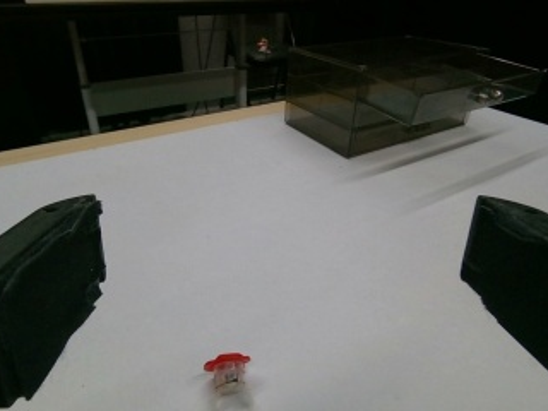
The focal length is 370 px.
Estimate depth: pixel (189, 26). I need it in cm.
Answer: 198.8
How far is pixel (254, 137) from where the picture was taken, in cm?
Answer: 49.3
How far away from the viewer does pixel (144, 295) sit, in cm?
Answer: 25.2
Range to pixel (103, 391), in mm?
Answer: 193
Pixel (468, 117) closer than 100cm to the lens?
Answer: Yep
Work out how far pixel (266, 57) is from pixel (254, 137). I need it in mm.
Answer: 1781
